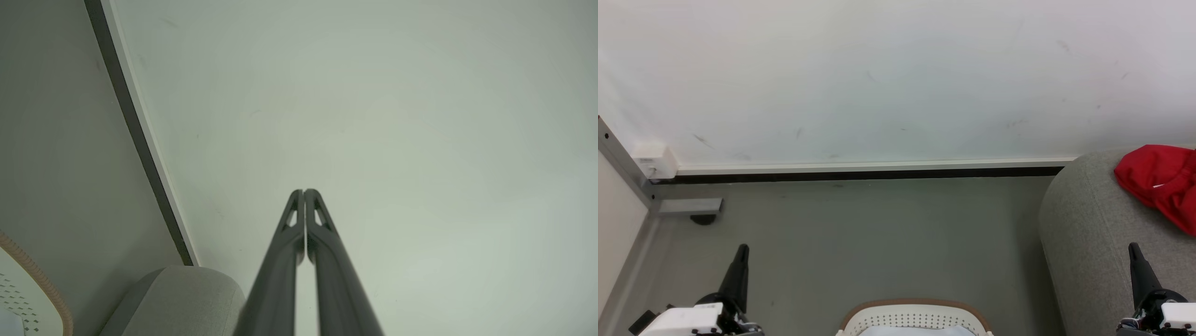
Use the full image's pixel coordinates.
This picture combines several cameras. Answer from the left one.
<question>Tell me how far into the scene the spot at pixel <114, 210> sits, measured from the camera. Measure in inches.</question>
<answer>Maybe 23.8 inches.</answer>
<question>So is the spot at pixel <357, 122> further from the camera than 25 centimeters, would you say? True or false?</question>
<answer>true</answer>
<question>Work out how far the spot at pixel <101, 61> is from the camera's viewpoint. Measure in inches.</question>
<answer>It's 21.4 inches away.</answer>
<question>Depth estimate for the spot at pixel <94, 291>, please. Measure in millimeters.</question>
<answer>Looks like 540 millimeters.</answer>
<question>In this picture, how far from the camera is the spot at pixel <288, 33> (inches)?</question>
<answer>That's 20.5 inches.</answer>
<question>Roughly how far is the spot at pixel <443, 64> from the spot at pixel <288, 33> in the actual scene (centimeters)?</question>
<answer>Estimated: 38.0 centimeters.</answer>
